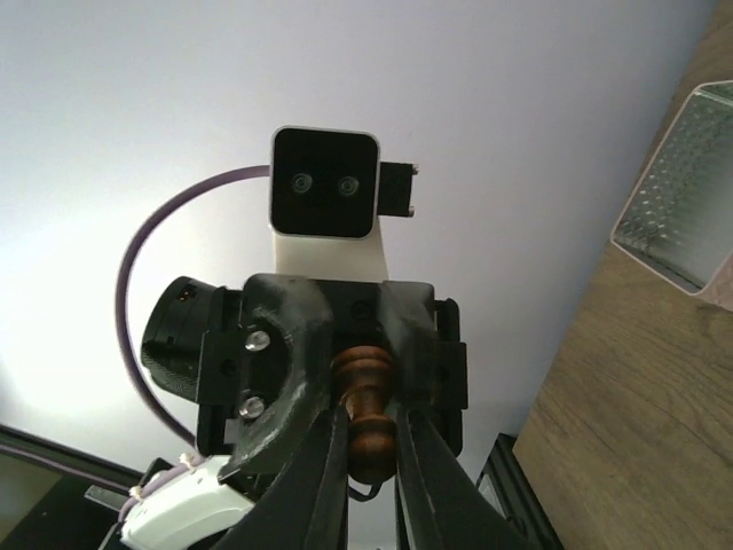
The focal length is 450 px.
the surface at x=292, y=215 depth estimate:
6.8 inches.
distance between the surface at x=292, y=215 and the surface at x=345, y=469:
4.4 inches.
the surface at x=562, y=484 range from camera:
20.0 inches.
